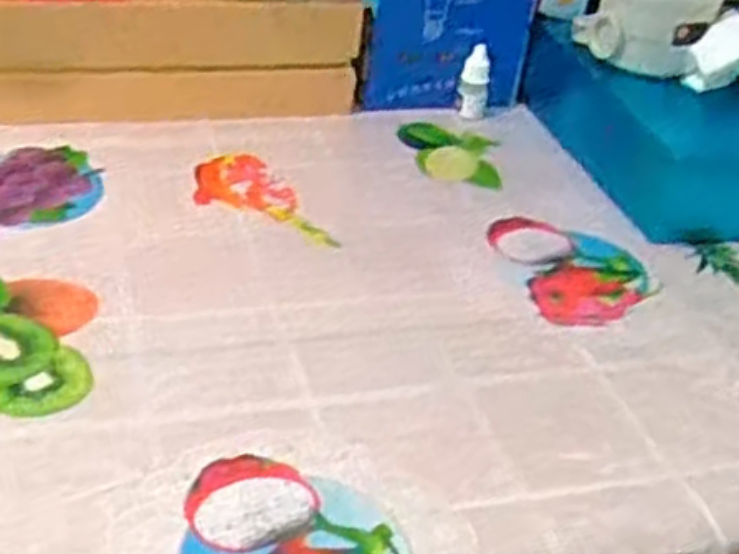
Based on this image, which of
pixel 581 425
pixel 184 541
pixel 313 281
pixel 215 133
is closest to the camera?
pixel 184 541

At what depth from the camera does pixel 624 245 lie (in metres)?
0.627

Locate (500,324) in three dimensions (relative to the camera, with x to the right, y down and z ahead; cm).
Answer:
(6.9, 2.5, 54.8)

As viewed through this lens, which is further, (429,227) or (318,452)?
(429,227)

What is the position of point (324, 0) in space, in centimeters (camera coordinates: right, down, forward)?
(-3.1, -18.9, 70.3)

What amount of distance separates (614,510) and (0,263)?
1.077 ft

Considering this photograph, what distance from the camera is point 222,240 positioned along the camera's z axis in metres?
0.583

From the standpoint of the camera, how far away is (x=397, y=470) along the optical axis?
0.447 metres

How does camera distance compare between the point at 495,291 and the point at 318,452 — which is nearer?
the point at 318,452

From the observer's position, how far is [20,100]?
680mm

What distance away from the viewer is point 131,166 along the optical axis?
0.644m

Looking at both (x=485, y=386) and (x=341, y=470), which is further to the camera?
(x=485, y=386)

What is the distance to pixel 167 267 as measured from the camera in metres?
0.551

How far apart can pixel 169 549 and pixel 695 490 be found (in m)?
0.227

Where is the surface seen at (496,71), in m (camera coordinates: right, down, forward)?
(0.094, -0.152, 0.766)

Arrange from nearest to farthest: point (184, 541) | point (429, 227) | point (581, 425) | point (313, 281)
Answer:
point (184, 541), point (581, 425), point (313, 281), point (429, 227)

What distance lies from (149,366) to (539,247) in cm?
25.3

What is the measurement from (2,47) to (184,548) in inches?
15.84

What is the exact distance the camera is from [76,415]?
1.467ft

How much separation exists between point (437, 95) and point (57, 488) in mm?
447

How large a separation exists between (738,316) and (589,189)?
0.486 feet

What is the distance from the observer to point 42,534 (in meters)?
0.394

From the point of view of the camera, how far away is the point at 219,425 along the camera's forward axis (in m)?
0.454
